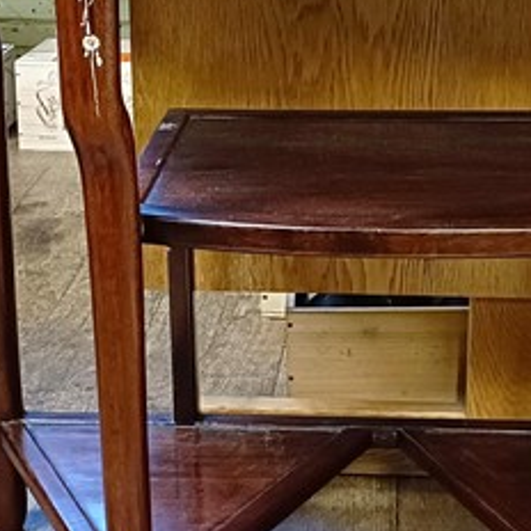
Q1. The cardboard box at [46, 97] vs the spot at [321, 362]: is the first one nearer the camera?
A1. no

Q2. State how much farther from the camera the spot at [65, 271] is than the spot at [278, 49]. Round it. Reply in plain English.
A2. Depth difference is 0.8 m.

Q3. What's the distance to the spot at [500, 239] from the camera position? Round it. Reply in plain English.
A3. I'd say 1.6 m.

Q4. I'm wondering how far the spot at [321, 362] is from the cardboard box at [46, 97]. Round it. Reply in plain English.
A4. ~1.4 m

Q5. Measure the straight-line distance from the spot at [65, 271] to the spot at [278, 49]. Round it. Reply in plain English.
A5. Close to 0.9 m.

